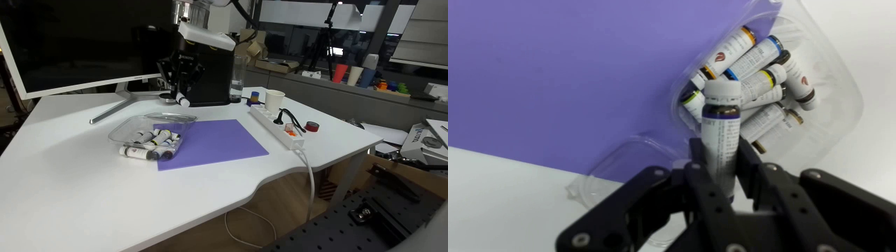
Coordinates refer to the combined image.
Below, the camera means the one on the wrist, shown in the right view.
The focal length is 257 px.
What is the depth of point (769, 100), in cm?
28.4
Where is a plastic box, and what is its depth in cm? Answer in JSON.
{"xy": [836, 112], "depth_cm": 33.6}
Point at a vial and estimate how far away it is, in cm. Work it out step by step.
Pixel: (720, 140)
Endpoints: (701, 137), (738, 139)
Apparent size = √((738 - 701)² + (139 - 137)²) = 37 px
Real size ≈ 2.3 cm
Distance = focal length · real size / apparent size = 257 · 2.3 / 37 = 16.0 cm
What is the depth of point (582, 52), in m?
0.267
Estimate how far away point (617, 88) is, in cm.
28.6
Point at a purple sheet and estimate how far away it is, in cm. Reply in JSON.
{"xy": [553, 80], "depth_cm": 27.4}
